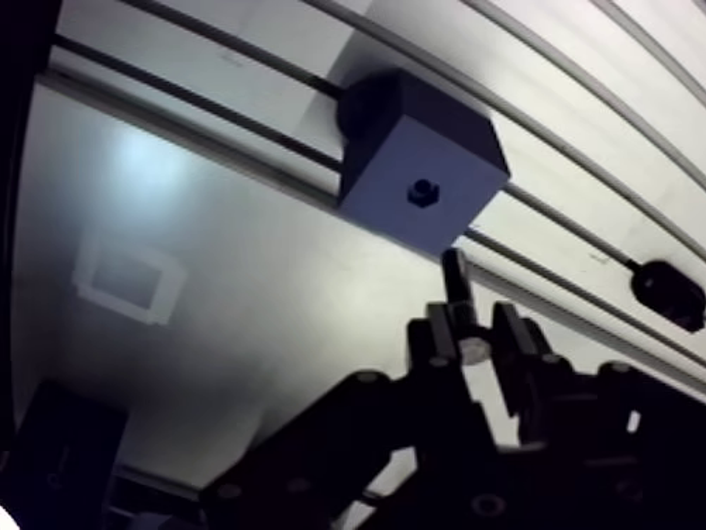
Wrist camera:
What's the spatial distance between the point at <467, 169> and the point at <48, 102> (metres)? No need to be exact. Approximately 0.29 m.
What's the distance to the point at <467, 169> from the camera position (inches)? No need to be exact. Approximately 12 in.
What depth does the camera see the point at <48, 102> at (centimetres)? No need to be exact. Approximately 33 cm.
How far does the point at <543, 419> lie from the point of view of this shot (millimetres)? Approximately 116 mm.
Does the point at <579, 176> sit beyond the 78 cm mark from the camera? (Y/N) N.
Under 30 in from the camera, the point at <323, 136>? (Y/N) Y.
